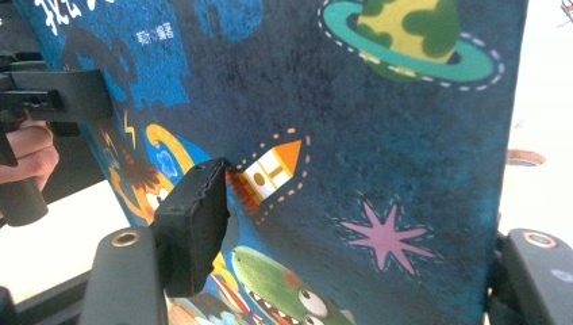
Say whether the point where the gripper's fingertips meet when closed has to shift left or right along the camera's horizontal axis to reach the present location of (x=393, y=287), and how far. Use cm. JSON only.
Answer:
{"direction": "right", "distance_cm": 2.0}

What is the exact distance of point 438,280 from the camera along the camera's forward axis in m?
0.07

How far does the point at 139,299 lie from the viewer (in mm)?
51

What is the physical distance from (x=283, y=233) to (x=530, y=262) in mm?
64

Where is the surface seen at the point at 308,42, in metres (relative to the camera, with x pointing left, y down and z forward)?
(-0.005, -0.027, 0.065)

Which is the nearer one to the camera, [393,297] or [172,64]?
[393,297]

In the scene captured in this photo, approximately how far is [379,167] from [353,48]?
26mm

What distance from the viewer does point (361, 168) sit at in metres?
0.07

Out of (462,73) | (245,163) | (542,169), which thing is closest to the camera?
(462,73)

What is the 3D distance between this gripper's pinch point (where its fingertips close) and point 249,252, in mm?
39

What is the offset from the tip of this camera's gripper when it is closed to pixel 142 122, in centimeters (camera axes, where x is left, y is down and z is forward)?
(7.9, -2.8, 3.2)

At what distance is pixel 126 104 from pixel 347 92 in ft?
0.43

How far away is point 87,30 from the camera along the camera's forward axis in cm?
14.1

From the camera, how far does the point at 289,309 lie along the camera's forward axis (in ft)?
0.41

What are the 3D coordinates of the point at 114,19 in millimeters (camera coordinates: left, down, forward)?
(67, -56, 114)

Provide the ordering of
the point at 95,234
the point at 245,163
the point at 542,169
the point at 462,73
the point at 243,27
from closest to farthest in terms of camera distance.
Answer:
1. the point at 462,73
2. the point at 243,27
3. the point at 245,163
4. the point at 542,169
5. the point at 95,234

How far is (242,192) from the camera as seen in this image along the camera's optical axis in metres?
0.10

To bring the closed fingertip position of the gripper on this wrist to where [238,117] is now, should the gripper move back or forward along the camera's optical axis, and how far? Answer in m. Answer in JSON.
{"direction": "back", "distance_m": 0.023}

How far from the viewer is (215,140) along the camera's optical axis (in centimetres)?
10.1

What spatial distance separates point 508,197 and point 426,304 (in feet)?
0.93

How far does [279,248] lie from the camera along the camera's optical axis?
0.10 metres

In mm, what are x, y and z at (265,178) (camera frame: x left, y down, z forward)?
(6, 5, 92)

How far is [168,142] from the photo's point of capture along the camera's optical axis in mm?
133

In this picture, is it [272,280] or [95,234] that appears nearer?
[272,280]

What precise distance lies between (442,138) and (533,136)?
1.457 feet

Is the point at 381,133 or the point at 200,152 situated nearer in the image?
the point at 381,133
